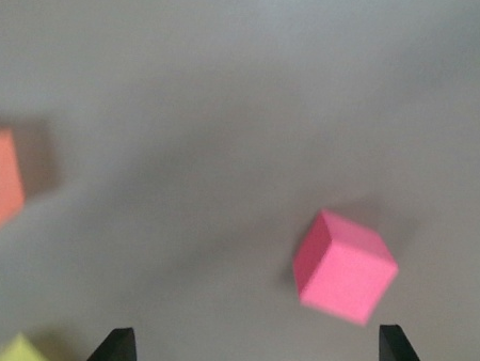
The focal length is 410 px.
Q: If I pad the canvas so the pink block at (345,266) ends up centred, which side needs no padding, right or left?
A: left
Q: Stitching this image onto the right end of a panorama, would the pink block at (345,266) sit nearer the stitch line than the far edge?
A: no
